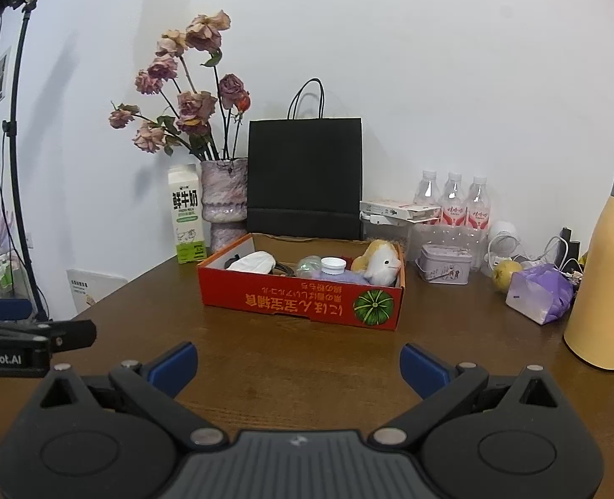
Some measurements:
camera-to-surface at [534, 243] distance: 26 inches.
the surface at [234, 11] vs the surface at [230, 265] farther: The surface at [234, 11].
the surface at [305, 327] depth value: 18 inches.
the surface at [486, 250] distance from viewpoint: 26 inches.
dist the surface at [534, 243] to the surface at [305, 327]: 26 inches.
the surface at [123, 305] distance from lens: 20 inches.
